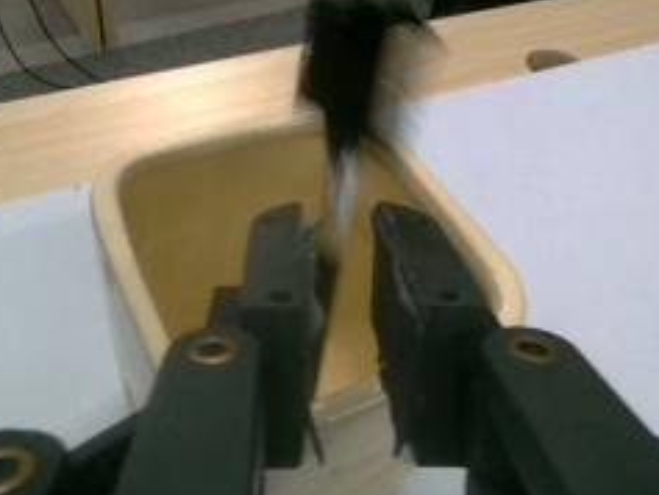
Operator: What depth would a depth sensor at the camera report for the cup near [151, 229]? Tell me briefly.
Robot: Roughly 15.7 cm from the viewpoint.
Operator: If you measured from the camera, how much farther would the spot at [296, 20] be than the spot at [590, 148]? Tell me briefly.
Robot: Looks like 129.4 cm.
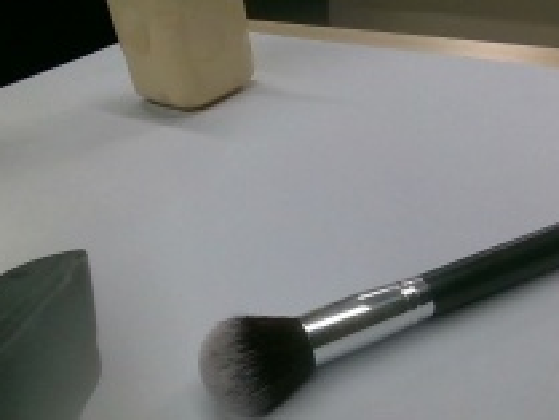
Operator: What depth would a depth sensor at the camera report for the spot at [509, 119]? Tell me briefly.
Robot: Roughly 35.8 cm from the viewpoint.
